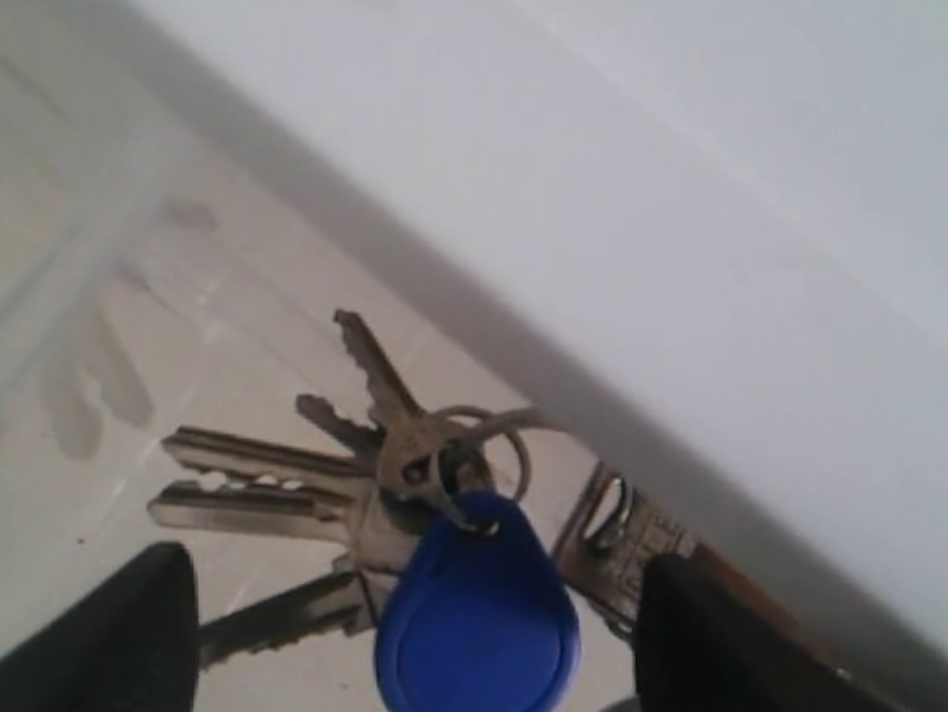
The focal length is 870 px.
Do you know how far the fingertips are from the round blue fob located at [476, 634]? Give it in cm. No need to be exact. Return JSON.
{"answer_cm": 1}
